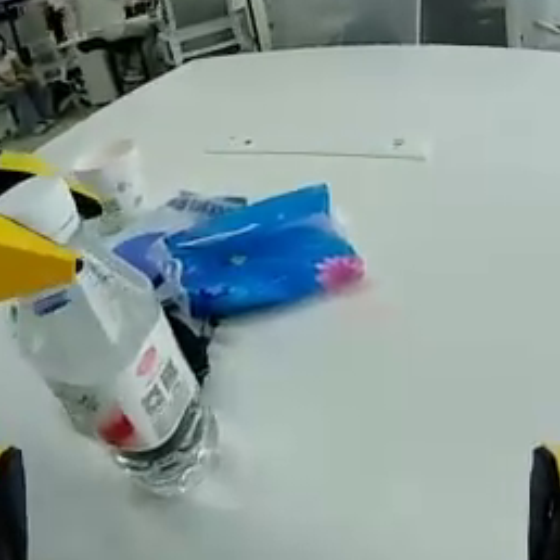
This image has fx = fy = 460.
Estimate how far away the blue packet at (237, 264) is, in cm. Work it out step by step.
Real size ≈ 15.0 cm
Endpoints: (179, 283), (338, 232)
Size in pixels = √((338 - 179)² + (283 - 232)²) = 167 px
Distance from the camera = focal length · real size / size in pixels = 460 · 15.0 / 167 = 41.3 cm
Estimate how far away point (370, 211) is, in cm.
53.1
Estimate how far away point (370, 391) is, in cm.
31.2
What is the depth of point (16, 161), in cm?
20.3
